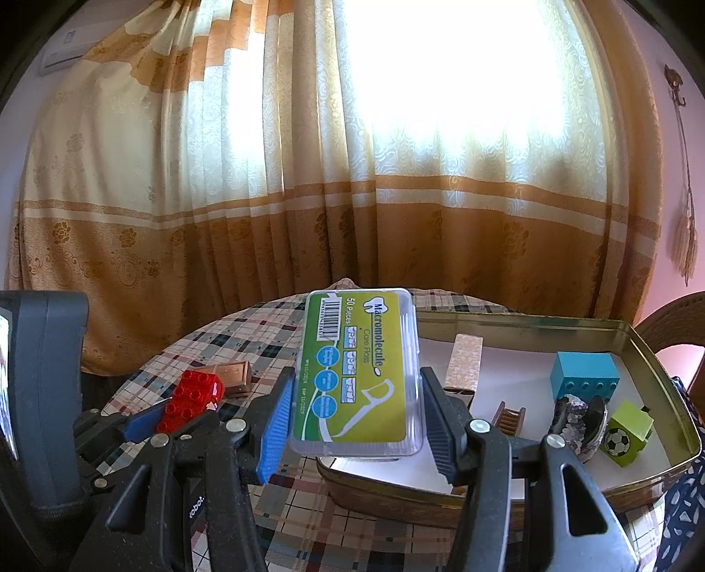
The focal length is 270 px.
> Determine whether the beige box at (464, 367) or the green label at (359, 369) is closer to the camera.
the green label
> What's the camera depth reading for the small wooden ladder at (511, 416)? Answer in cm.
~16.8 cm
> Checking: how far is point (345, 445) from my camera right now? Answer in cm.
~9.0 cm
> If you measured straight from the green label at (359, 369) to the small wooden ladder at (511, 416) with a ruler, what would you get? Answer in cm.
~14.5 cm
